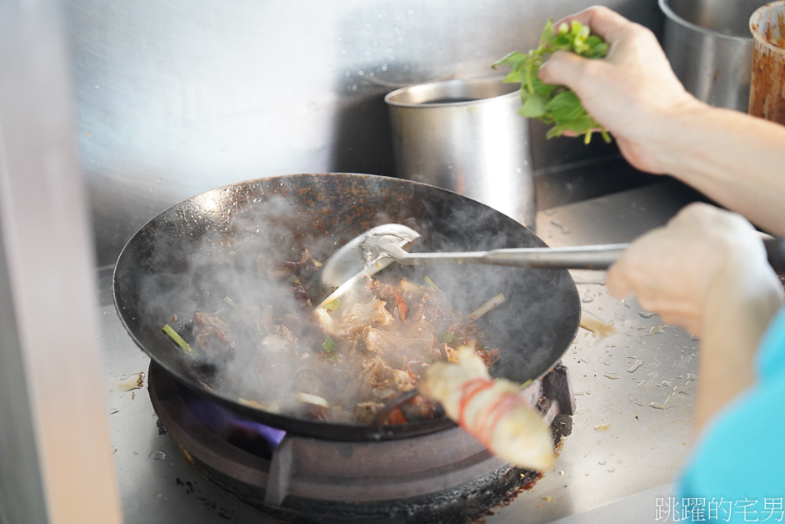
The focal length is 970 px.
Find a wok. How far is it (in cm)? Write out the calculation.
Position in the image: (322, 224)
Opposite edges: (116, 267), (576, 290)
Size in the image = sqrt((576 - 116)^2 + (290 - 267)^2) = 461 px
Physical size: about 40.1 cm
Depth = focal length * physical size / size in the image = 970 * 40.1 / 461 = 84.4 cm
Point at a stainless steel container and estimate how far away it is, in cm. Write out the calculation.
Position in the image: (466, 142)
Opposite edges: (392, 92), (532, 188)
Size in the image = sqrt((532 - 392)^2 + (188 - 92)^2) = 170 px
Physical size: about 16.5 cm
Depth = focal length * physical size / size in the image = 970 * 16.5 / 170 = 94.1 cm
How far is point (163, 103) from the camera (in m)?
0.900
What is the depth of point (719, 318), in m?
0.529
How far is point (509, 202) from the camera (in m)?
0.976
